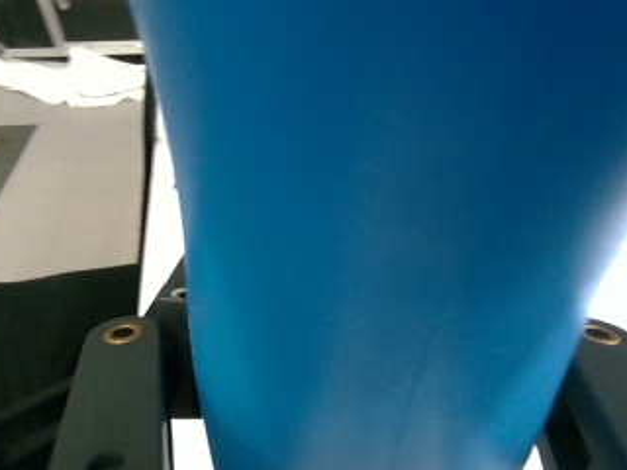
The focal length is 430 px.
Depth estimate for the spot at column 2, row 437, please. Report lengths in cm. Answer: 6.2 cm.
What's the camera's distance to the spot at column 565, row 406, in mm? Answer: 71 mm.
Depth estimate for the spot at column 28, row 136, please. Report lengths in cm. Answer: 145.0 cm.
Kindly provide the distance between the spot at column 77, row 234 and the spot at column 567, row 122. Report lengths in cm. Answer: 129.2 cm.
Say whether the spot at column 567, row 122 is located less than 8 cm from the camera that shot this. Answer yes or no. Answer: Yes.
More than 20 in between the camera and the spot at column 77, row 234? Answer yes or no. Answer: Yes.
